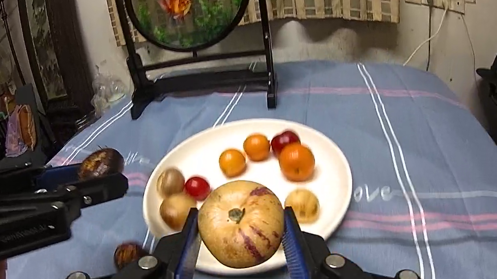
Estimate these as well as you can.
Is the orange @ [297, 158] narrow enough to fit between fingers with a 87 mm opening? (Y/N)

Y

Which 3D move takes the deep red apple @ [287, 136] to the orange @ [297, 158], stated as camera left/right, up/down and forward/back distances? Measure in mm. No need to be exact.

right by 4 mm; down by 29 mm; back by 38 mm

